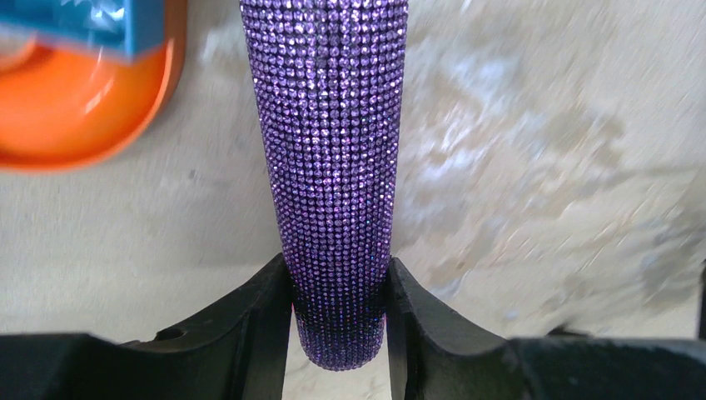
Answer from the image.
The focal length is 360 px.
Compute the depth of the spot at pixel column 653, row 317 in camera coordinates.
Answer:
213 mm
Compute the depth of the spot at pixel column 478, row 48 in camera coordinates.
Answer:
117 mm
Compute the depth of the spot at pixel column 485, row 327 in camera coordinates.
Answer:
197 mm
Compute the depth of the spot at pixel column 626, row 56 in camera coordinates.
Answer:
125 mm
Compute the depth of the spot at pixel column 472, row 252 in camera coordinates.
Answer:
165 mm
